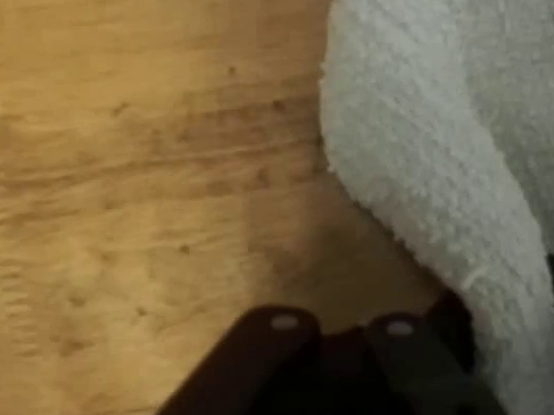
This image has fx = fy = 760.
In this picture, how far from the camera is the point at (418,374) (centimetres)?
That's 11.0 cm.

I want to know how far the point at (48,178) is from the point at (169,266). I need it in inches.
Roughly 1.3 in in a straight line.

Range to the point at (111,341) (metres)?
Estimated at 0.186 m.

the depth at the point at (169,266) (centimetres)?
Somewhere near 18.0 cm.

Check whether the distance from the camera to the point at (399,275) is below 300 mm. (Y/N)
Y

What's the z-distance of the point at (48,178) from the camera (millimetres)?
180 mm or so.

